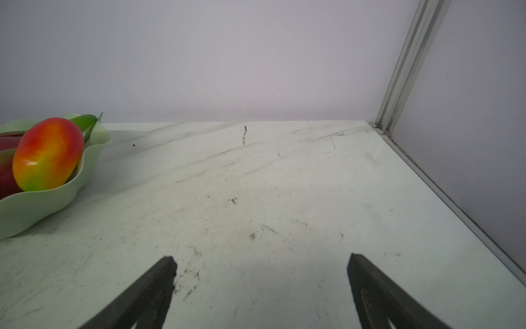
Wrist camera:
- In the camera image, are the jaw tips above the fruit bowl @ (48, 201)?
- No.
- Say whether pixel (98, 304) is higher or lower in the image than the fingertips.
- Pixel (98, 304) is lower in the image.
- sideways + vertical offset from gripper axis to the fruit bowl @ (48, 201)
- It's 22.6 centimetres left and 4.1 centimetres down.
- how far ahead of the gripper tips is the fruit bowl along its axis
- About 9.9 centimetres, forward only.
